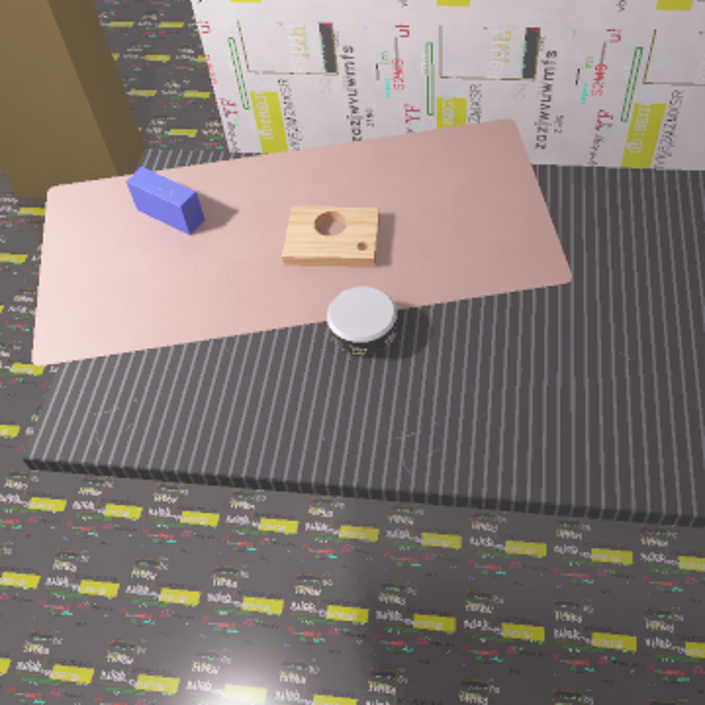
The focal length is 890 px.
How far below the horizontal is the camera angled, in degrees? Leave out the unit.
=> 54
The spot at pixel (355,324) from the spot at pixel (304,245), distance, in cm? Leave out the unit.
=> 16
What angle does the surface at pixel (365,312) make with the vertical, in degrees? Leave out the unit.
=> 90
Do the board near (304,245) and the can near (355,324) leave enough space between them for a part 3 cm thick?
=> yes
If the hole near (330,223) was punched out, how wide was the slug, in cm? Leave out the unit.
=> 5
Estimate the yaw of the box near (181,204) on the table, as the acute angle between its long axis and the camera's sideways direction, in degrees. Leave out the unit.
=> 34
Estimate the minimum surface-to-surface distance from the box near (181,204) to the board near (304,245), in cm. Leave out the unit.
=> 12
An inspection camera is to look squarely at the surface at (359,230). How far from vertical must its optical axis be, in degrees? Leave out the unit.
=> 0
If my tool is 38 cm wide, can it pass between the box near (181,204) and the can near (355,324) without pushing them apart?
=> no
